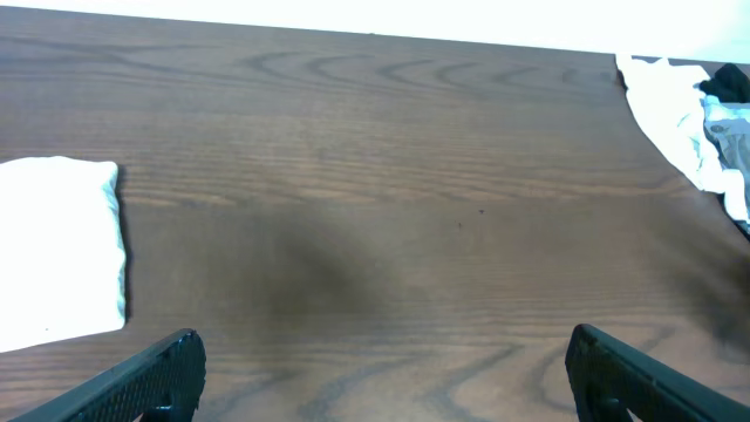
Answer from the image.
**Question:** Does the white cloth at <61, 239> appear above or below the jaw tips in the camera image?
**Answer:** above

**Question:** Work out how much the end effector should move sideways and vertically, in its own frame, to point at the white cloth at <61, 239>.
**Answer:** 11.1 in to the left / 3.8 in down

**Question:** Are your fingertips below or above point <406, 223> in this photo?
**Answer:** below

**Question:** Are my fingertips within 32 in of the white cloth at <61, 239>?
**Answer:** yes

